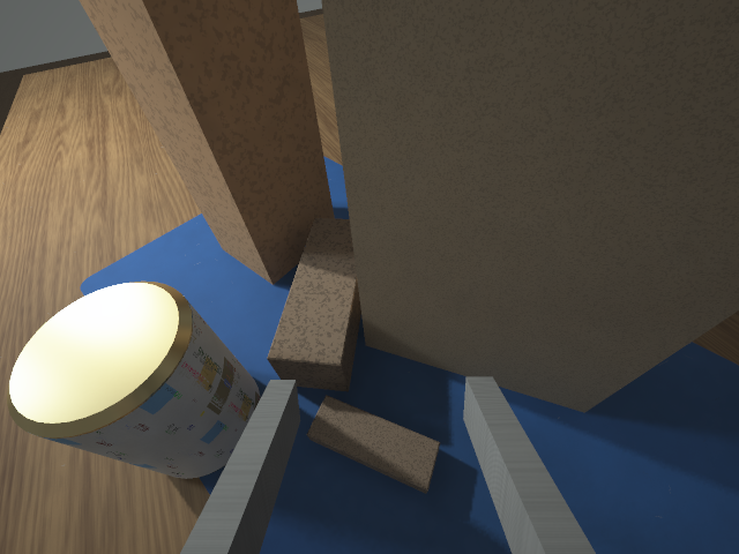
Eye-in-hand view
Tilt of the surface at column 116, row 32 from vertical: 0°
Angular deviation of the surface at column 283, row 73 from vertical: 0°
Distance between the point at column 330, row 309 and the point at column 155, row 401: 11 centimeters
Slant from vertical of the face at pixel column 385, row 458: 90°
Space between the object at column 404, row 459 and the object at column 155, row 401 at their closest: 4 centimeters
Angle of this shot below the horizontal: 51°
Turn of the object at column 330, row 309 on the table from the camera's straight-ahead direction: 10°
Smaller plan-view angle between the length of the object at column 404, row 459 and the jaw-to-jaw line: 23°
